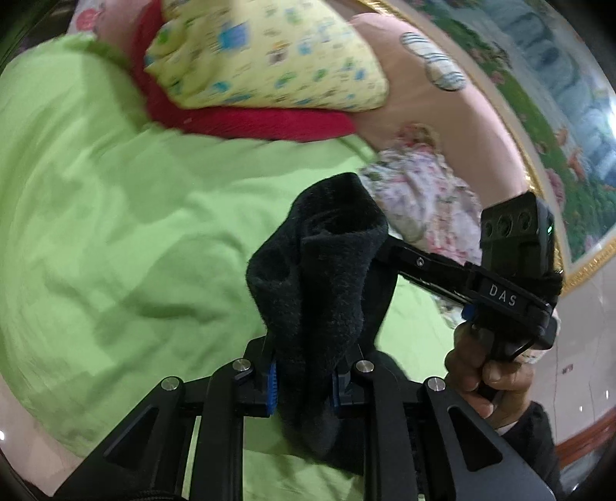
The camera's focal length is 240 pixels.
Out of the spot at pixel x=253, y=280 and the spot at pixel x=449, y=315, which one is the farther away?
The spot at pixel x=449, y=315.

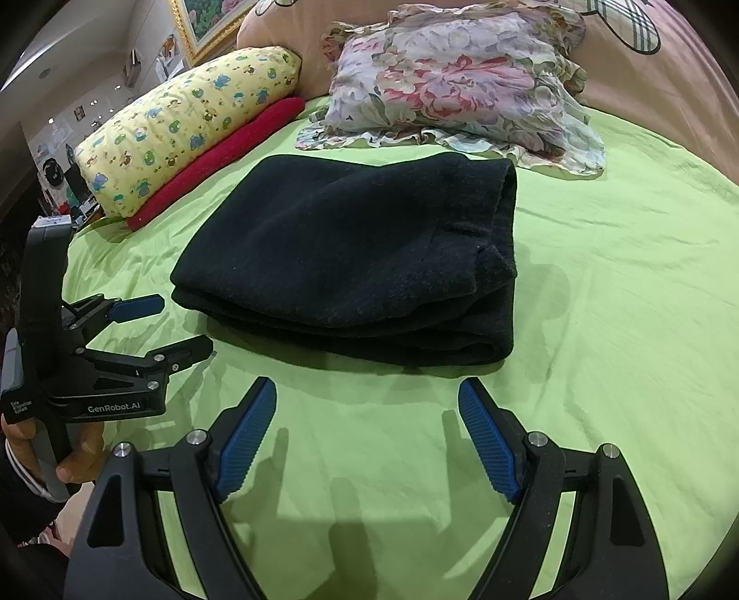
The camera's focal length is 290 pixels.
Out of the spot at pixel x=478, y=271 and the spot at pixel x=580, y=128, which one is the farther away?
The spot at pixel x=580, y=128.

